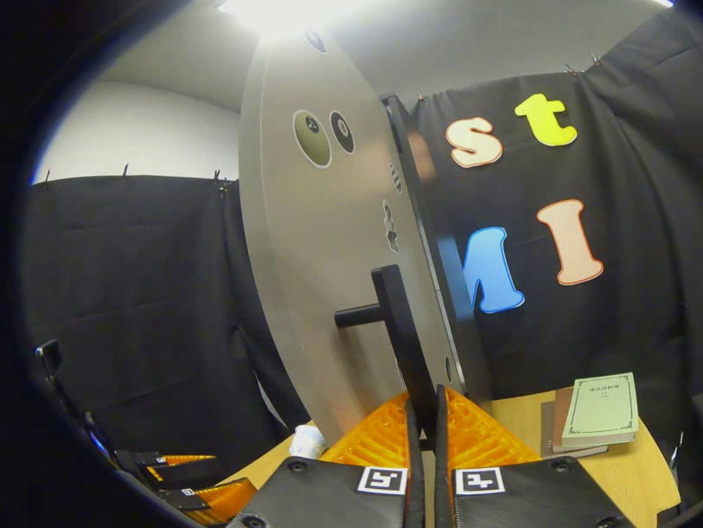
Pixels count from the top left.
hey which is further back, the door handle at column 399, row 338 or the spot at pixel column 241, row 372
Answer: spot at pixel column 241, row 372
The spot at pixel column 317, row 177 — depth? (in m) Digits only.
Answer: 0.137
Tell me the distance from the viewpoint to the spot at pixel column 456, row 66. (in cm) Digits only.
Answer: 95.4
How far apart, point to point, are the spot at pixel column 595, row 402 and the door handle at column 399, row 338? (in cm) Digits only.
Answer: 66.0
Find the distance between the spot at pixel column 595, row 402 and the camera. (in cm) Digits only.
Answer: 36.5
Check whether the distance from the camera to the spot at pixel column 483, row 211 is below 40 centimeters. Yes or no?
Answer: no
